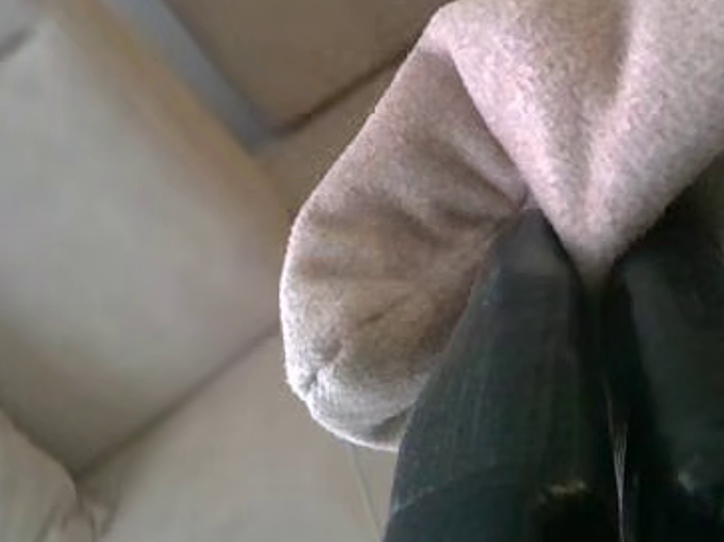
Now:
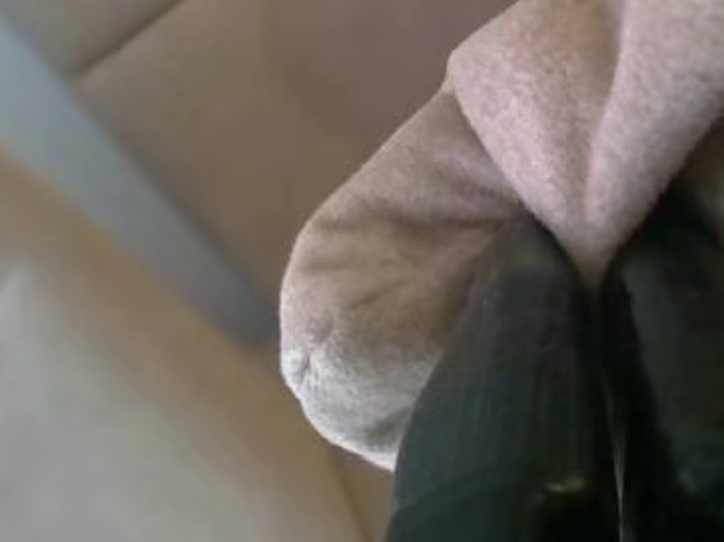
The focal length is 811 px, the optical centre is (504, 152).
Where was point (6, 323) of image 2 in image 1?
[39, 59]
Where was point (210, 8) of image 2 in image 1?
out of view
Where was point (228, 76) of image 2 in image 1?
out of view
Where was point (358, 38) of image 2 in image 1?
out of view
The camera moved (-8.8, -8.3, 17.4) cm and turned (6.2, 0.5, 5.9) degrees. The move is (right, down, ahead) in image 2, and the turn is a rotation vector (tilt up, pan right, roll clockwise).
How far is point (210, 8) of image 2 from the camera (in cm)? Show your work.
Match in image 1: out of view, so can't triangulate
Depth ~ 86.2 cm
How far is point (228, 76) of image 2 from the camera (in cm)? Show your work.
Match in image 1: out of view, so can't triangulate
Depth ~ 87.1 cm
